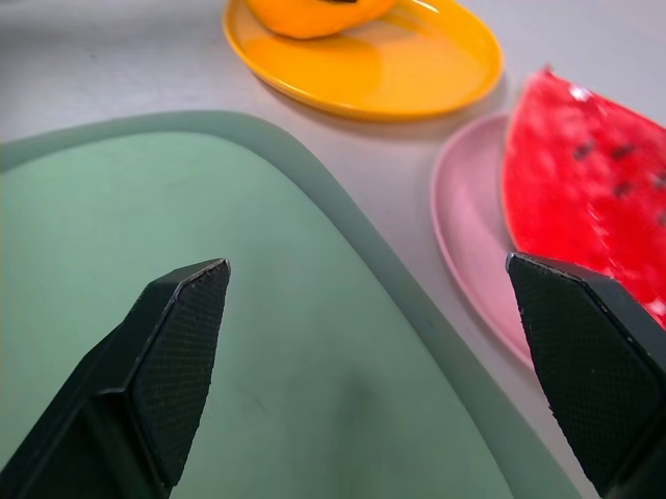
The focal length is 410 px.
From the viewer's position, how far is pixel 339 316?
0.169m

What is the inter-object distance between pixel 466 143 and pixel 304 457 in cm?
18.9

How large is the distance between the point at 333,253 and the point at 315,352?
0.161ft

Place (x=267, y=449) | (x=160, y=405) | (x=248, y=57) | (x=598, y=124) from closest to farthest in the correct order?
(x=160, y=405)
(x=267, y=449)
(x=598, y=124)
(x=248, y=57)

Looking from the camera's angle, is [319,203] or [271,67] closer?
[319,203]

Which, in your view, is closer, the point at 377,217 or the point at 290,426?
the point at 290,426

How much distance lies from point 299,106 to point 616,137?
6.72 inches

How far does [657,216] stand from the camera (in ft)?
0.555

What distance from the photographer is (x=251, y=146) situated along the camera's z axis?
0.231m

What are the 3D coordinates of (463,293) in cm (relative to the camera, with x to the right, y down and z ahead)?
(6.2, 2.0, 18.6)

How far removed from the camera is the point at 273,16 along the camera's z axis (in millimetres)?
284

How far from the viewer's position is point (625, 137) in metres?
0.167

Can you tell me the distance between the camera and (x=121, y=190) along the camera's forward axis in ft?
0.644

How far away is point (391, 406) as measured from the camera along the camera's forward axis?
150 mm

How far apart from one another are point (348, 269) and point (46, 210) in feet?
0.458

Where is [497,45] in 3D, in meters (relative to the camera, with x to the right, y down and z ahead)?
(0.125, -0.150, 0.298)

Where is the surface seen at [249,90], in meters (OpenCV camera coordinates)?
(-0.051, -0.102, 0.264)

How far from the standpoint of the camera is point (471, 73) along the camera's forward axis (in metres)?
0.296

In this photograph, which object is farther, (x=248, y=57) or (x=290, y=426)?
(x=248, y=57)

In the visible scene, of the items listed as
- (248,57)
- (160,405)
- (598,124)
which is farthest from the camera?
(248,57)

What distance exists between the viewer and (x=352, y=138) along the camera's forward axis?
0.247m

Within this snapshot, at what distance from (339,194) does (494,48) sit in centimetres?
18.6

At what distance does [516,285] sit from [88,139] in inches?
8.66
